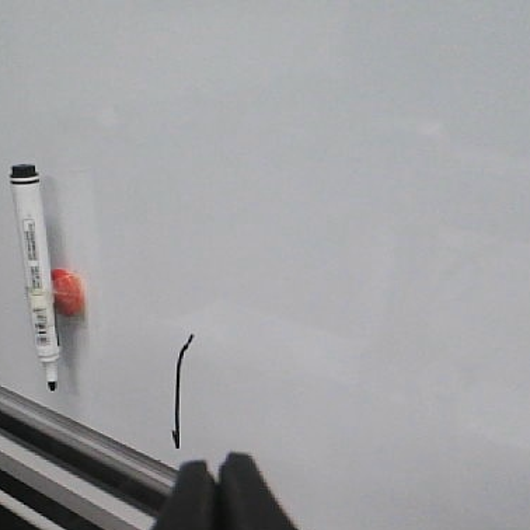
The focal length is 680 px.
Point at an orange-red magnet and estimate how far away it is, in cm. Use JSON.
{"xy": [68, 292], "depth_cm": 40.5}
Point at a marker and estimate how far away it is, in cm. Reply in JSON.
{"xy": [34, 275], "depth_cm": 39.6}
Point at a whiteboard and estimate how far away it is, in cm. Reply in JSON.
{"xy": [424, 212], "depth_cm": 26.4}
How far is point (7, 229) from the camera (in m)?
0.43
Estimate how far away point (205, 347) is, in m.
0.36
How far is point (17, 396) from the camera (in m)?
0.49
